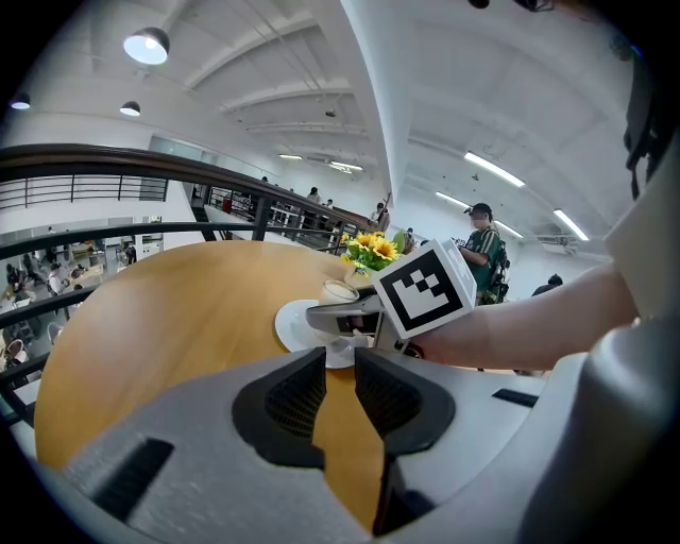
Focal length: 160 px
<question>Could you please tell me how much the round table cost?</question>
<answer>I'm sorry, but the price of the table can't be told from this photo.</answer>
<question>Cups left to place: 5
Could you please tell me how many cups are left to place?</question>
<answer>There are 5 cups left to place.</answer>
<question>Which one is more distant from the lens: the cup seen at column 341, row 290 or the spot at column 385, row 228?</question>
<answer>The spot at column 385, row 228 is more distant.</answer>
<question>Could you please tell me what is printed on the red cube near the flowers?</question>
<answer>The cube is actually white rather than red, and it has a black and white square marker pattern printed on it.</answer>
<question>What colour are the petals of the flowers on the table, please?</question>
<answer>The petals are yellow.</answer>
